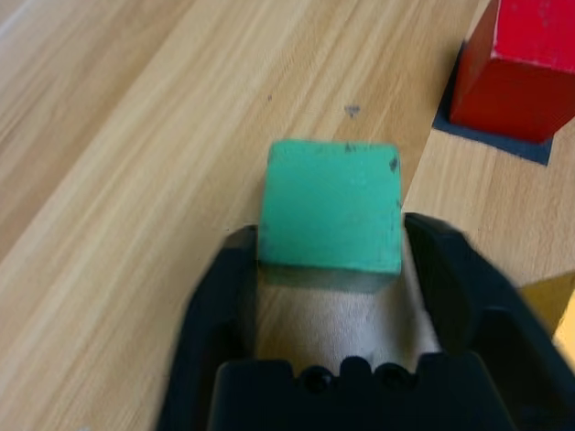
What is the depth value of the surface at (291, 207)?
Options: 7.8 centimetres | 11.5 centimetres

11.5 centimetres

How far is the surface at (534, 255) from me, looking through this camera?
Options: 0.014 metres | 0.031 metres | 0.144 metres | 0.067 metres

0.144 metres

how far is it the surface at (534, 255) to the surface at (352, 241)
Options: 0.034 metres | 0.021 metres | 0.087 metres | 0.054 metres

0.087 metres

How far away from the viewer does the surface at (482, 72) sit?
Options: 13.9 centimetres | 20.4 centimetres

13.9 centimetres

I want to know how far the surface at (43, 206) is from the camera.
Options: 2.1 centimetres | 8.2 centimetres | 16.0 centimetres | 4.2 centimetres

16.0 centimetres

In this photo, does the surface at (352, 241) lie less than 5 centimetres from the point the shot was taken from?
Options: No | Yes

No

